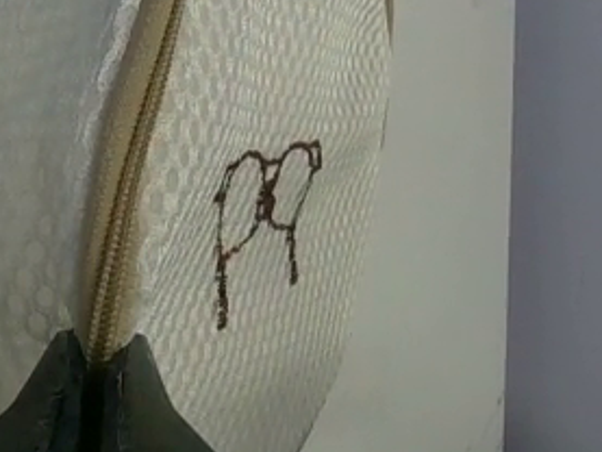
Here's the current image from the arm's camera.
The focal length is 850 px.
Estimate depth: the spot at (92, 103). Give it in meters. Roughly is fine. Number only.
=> 0.13
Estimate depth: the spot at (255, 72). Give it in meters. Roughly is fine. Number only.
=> 0.17
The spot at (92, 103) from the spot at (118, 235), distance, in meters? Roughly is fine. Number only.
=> 0.02
